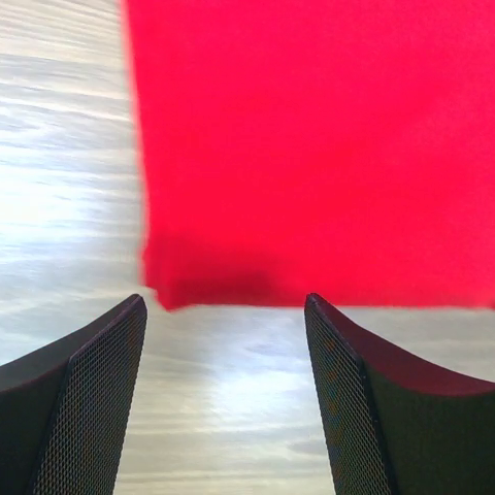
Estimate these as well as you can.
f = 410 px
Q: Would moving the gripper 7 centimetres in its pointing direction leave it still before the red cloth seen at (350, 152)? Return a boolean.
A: true
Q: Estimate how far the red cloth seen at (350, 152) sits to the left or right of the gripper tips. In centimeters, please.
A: Probably 7 centimetres to the right.
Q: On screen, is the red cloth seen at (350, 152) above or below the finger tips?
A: In the picture, the red cloth seen at (350, 152) is above the finger tips.
